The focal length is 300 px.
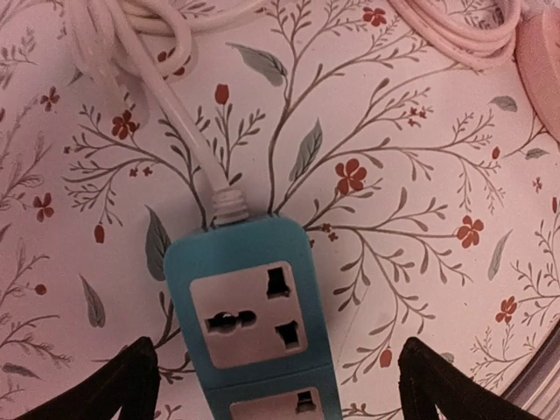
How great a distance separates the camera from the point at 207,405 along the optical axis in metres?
0.121

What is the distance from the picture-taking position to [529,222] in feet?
0.452

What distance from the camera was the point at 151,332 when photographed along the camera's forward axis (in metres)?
0.119

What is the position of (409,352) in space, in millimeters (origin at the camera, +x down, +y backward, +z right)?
(50, -86, 45)

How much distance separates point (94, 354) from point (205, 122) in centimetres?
12.5

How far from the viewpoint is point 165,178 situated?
120mm

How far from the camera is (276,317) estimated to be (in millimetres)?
95

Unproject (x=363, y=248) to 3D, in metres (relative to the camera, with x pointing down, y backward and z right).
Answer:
(0.019, -0.128, 0.038)

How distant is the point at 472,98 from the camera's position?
0.134 metres

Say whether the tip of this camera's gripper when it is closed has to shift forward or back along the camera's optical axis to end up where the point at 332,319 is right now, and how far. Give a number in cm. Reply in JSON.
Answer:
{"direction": "forward", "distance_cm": 3.4}

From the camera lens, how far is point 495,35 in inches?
4.78

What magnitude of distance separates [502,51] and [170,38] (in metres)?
0.191

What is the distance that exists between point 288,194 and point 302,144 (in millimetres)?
22

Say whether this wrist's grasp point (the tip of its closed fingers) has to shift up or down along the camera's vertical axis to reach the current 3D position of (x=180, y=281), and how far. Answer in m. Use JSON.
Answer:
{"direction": "up", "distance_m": 0.028}

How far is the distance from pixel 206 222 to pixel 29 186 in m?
0.096

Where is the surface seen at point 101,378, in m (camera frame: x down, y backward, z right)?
(0.048, -0.063, -0.048)

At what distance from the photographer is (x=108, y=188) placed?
0.118 m

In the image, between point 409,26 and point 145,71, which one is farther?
point 409,26

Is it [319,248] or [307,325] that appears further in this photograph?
[319,248]

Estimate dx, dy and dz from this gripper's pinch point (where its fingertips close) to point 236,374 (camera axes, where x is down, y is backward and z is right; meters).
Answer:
(0.007, -0.001, -0.015)

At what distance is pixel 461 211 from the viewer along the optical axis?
13.3 cm

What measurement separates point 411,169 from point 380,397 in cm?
11.9

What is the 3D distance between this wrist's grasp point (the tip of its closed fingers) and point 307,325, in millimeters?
16

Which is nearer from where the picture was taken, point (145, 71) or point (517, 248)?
point (145, 71)

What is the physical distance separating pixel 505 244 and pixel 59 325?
24.4 cm
